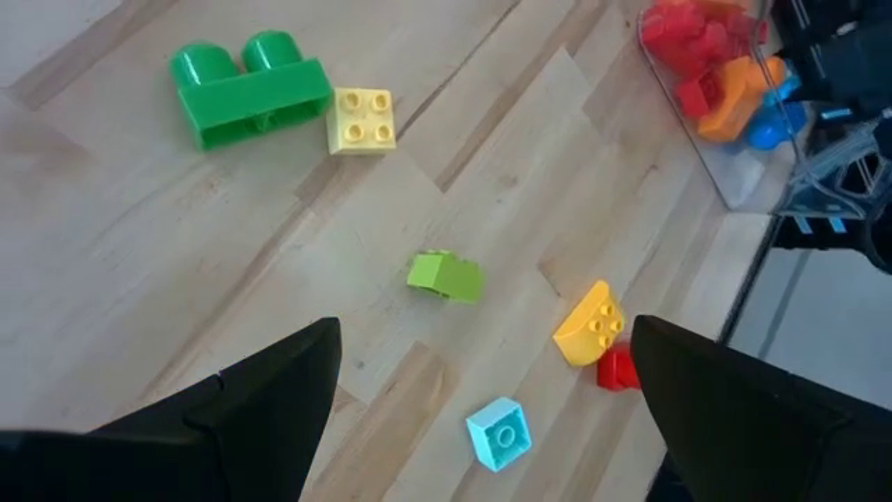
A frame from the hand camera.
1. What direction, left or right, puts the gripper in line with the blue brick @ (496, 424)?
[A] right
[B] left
[A] right
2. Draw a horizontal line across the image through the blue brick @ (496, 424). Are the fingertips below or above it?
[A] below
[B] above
[B] above
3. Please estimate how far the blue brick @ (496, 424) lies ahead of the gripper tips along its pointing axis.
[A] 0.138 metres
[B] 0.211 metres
[A] 0.138 metres
